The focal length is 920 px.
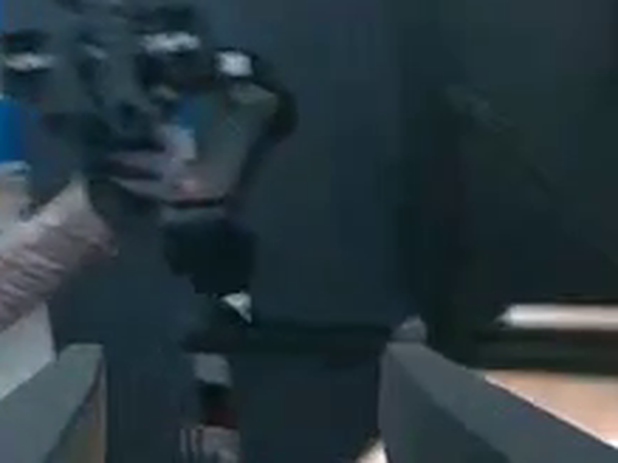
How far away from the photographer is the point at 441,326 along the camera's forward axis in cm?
81.9

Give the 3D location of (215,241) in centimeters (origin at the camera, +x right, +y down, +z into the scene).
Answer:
(-8.9, 0.9, 84.4)

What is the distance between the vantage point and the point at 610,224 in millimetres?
748

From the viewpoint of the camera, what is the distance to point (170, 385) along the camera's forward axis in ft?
7.095

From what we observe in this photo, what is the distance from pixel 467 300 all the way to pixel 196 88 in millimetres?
307

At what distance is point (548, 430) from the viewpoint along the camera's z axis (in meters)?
0.085

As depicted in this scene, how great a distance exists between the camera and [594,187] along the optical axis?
145.5 centimetres

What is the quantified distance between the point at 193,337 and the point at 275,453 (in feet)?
2.622

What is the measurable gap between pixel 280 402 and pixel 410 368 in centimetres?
157.5

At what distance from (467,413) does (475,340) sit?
0.770 meters

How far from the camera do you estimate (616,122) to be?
4.675 feet

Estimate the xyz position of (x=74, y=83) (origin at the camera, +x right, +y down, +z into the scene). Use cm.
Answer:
(-16.3, -10.2, 61.4)

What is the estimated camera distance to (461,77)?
0.782m

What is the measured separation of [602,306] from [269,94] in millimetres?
538

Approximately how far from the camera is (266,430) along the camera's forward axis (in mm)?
1700

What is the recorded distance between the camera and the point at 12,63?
0.624m

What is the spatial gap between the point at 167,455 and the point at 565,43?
1.356 metres

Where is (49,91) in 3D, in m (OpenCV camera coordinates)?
(-0.182, -0.097, 0.616)
